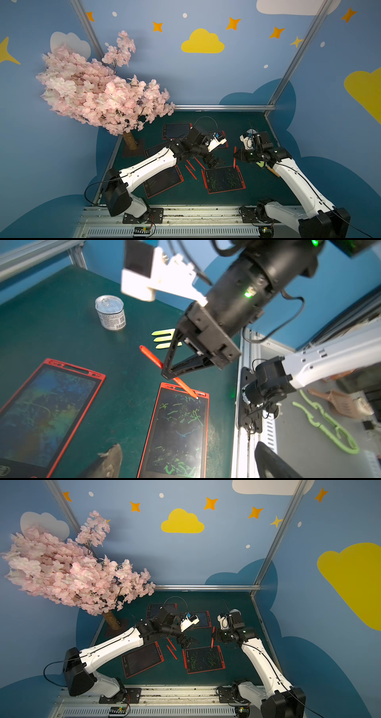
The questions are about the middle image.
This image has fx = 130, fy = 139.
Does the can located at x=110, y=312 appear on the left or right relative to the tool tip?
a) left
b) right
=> a)
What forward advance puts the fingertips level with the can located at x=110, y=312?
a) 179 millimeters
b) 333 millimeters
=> b)
